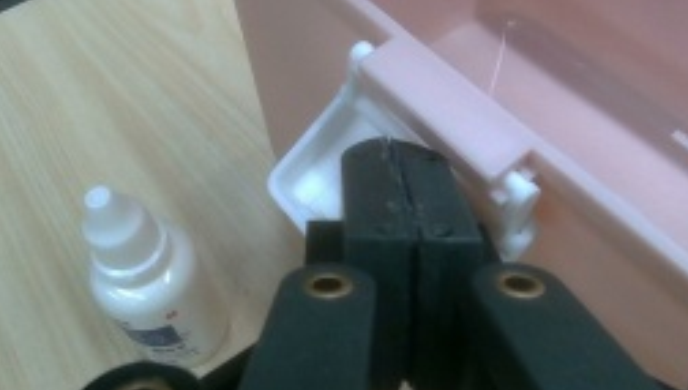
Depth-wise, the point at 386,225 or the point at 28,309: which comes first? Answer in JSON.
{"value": "point at 386,225"}
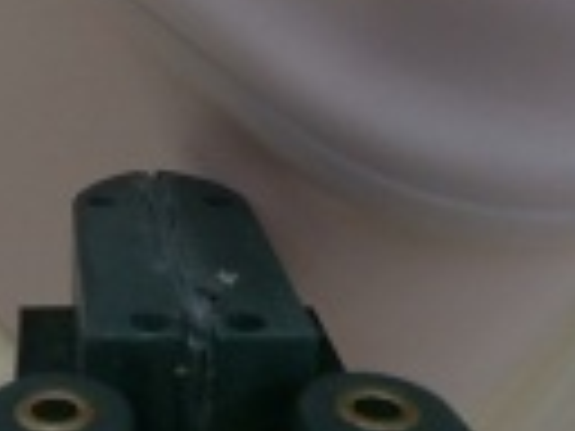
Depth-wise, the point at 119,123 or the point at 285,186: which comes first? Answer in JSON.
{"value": "point at 285,186"}
